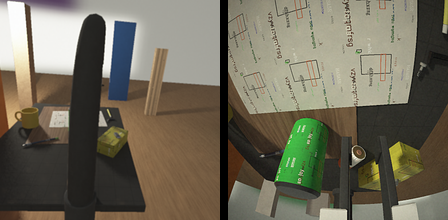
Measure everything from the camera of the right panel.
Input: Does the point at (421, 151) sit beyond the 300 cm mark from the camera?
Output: No.
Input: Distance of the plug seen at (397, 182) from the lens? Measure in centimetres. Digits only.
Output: 25.5
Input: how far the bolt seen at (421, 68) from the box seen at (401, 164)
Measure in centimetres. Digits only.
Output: 17.7
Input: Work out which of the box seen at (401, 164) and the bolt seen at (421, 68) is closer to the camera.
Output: bolt
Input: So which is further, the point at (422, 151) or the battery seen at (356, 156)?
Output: point at (422, 151)
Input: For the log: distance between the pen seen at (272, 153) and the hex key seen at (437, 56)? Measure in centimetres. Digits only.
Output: 40.3
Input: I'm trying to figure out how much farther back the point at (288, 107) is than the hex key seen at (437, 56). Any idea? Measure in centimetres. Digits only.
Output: 8.5
